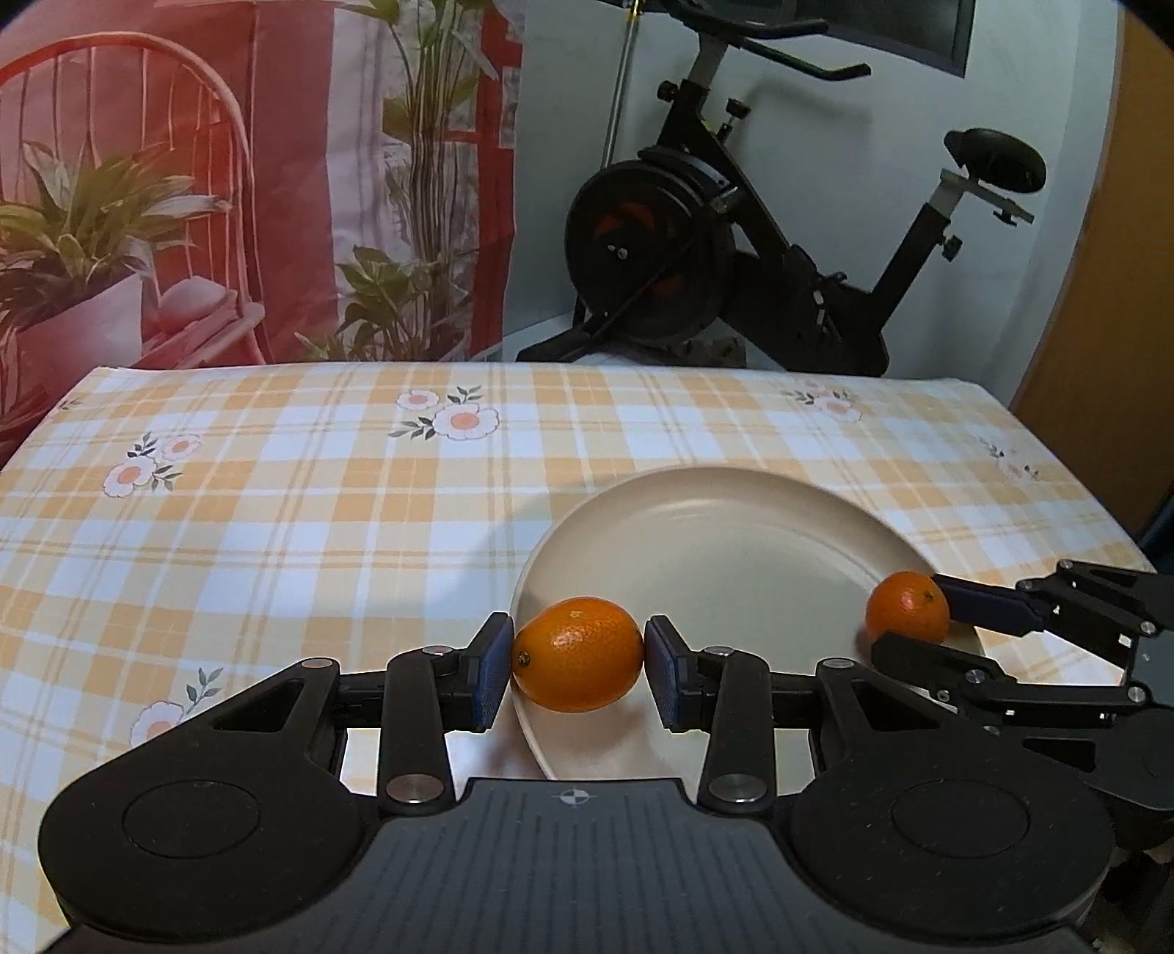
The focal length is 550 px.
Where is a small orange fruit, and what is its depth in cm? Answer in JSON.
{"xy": [580, 654], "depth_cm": 13.8}
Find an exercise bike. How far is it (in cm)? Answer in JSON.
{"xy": [658, 266], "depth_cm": 118.9}
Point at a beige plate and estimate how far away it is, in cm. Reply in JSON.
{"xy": [756, 561], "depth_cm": 23.9}
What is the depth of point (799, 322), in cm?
103.8
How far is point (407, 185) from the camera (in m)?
0.63
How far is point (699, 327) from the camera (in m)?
1.23
